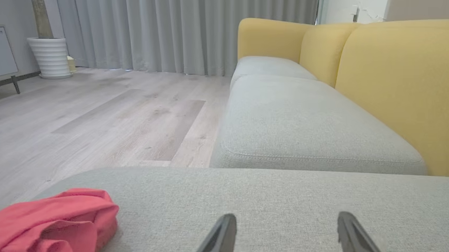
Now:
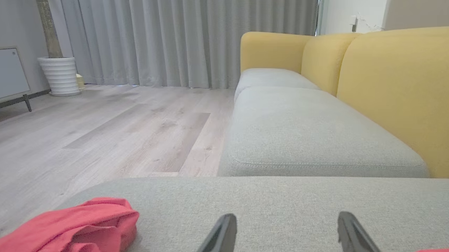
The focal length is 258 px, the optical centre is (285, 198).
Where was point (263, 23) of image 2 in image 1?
[262, 10]
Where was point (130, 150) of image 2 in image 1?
[121, 137]
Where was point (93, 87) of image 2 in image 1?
[85, 70]
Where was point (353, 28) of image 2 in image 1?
[355, 18]
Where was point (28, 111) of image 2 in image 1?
[16, 93]
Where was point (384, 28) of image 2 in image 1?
[386, 18]
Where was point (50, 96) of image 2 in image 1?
[40, 78]
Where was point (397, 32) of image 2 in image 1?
[399, 24]
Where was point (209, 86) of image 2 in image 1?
[205, 73]
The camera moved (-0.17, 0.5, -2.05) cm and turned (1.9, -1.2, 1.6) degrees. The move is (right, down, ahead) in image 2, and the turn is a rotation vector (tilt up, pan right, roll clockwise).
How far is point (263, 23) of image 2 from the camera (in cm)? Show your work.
Same point in image 1: (262, 10)
Lens distortion: too large to triangulate
Depth by eye ≈ 323.4 cm
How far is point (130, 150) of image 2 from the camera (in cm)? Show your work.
Same point in image 1: (121, 137)
Lens distortion: small
Without the rotation = (121, 137) rotated by (-1.9, 1.2, -1.6) degrees = (128, 151)
Parallax in x = 128 − 130 = -2 px, too small to triangulate
Depth by eye ≈ 147.9 cm
